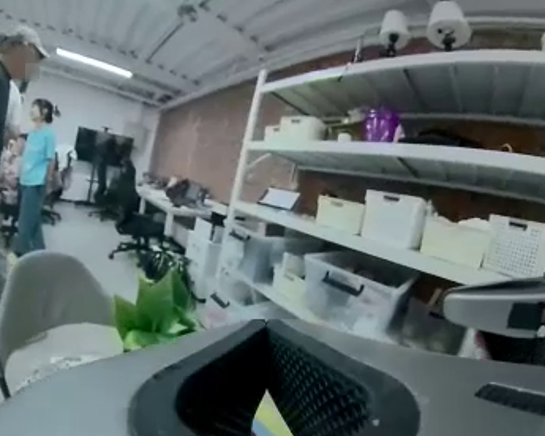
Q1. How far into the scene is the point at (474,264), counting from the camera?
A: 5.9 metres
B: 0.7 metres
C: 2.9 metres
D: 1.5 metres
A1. B: 0.7 metres

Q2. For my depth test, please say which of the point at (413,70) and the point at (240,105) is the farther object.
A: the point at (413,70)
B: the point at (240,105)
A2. B: the point at (240,105)

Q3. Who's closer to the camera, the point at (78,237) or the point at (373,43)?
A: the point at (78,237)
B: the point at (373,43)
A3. B: the point at (373,43)

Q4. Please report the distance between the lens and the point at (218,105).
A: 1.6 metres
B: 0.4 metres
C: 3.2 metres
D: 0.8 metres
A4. C: 3.2 metres

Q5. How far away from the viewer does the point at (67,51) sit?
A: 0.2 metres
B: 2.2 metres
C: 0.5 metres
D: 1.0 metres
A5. B: 2.2 metres

